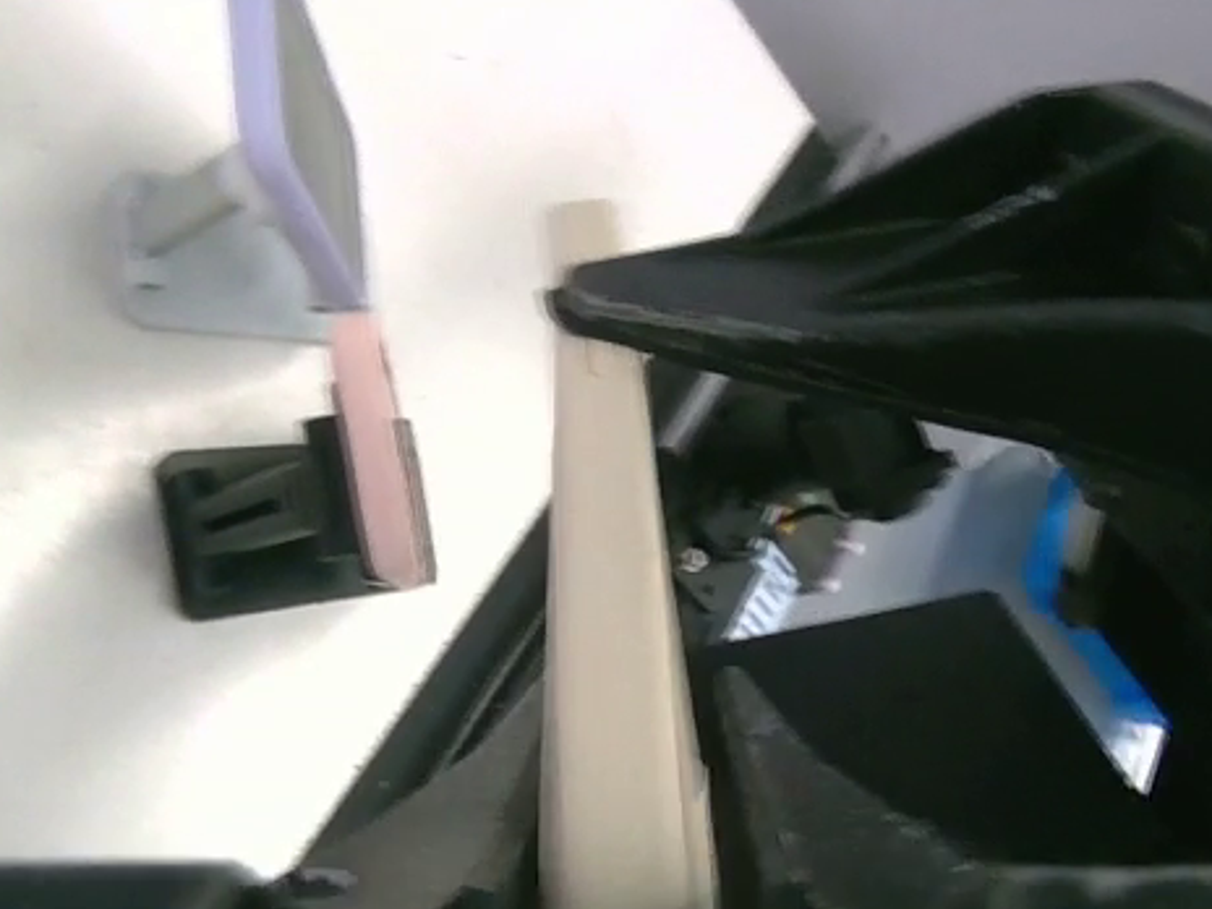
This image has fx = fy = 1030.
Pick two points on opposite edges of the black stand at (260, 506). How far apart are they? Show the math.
Real span ≈ 6.9 cm
Opposite edges: (245, 446), (285, 606)
Span in the image = √((285 − 245)² + (606 − 446)²) = 165 px
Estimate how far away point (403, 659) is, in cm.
47.1
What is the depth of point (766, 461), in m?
0.572
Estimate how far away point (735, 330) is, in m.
0.134
